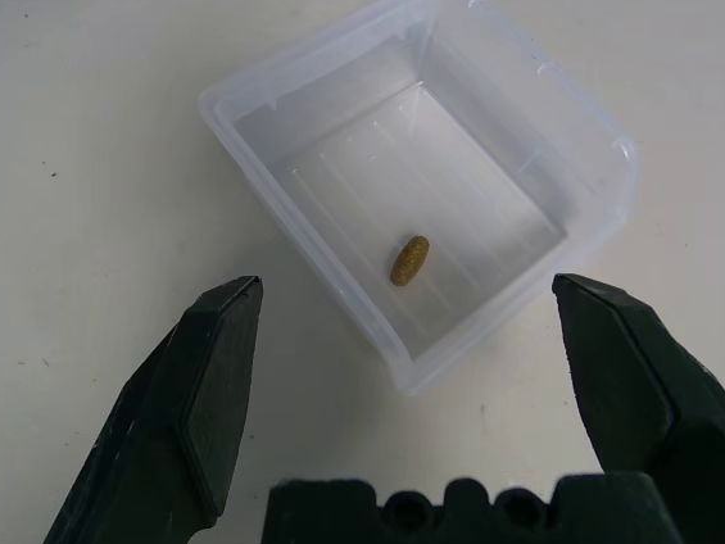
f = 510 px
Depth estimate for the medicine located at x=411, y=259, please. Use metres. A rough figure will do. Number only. 0.18
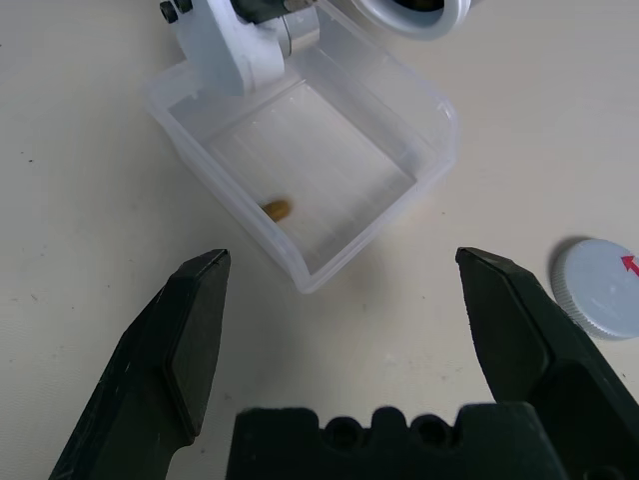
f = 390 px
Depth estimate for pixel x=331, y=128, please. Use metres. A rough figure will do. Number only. 0.21
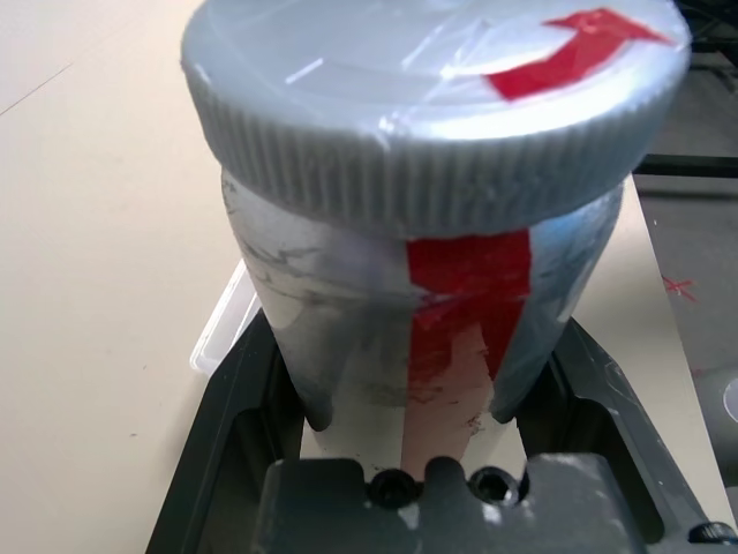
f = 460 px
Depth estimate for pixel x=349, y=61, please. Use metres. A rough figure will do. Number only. 0.05
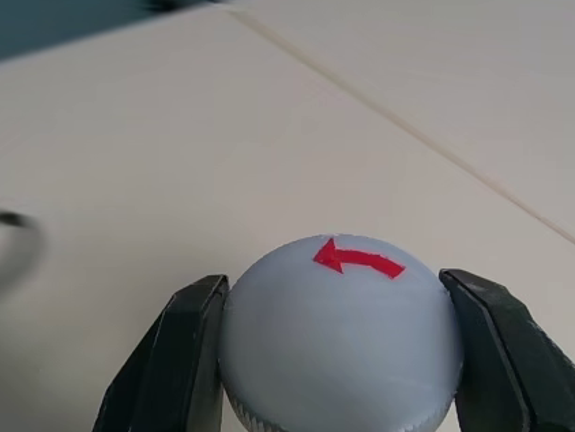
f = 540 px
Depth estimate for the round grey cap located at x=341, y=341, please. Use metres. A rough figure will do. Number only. 0.10
